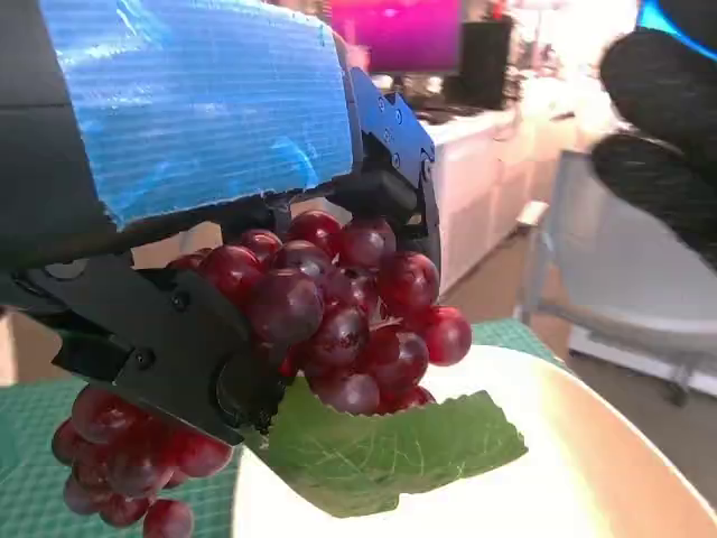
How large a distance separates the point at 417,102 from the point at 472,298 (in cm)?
99.8

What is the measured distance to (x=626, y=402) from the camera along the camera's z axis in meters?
1.595

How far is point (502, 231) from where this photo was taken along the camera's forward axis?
282.8 cm

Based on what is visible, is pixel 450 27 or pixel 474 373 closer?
pixel 474 373

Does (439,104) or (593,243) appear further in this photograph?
(439,104)

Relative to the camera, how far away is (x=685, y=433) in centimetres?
146.3

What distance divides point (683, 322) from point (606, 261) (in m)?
0.214

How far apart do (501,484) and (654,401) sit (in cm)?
166.7

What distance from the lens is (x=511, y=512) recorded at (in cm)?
27.6

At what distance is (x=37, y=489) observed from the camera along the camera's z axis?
0.928ft

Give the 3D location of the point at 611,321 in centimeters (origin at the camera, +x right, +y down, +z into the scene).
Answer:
(61.4, 11.9, 105.3)

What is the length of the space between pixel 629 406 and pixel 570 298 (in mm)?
780

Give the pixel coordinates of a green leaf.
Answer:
(388, 450)

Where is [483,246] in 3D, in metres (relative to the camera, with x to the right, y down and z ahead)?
(0.736, -0.151, 2.560)

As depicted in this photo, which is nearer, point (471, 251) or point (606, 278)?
point (606, 278)

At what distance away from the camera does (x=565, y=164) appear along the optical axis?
94.6 centimetres

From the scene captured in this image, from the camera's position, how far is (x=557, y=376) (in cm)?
31.7

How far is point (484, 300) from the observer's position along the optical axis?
7.202 feet
